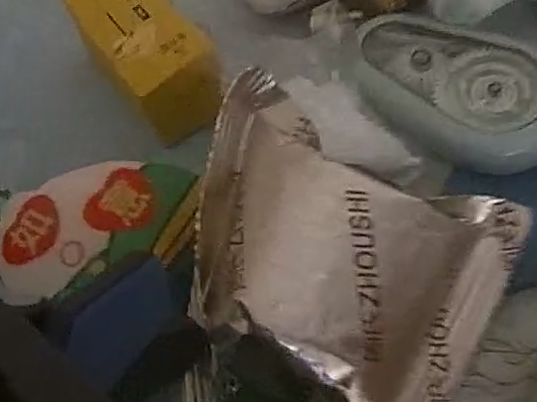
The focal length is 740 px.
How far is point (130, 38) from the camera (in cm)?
25.0
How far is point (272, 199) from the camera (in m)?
0.188
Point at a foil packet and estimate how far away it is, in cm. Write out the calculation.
Pixel: (378, 289)
Endpoints: (200, 213), (474, 357)
Size in pixels = √((474 - 200)² + (357 - 213)²) = 310 px
Physical size ≈ 8.3 cm
Depth = focal length · physical size / size in pixels = 740 · 8.3 / 310 = 19.8 cm
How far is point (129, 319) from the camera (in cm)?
11.2
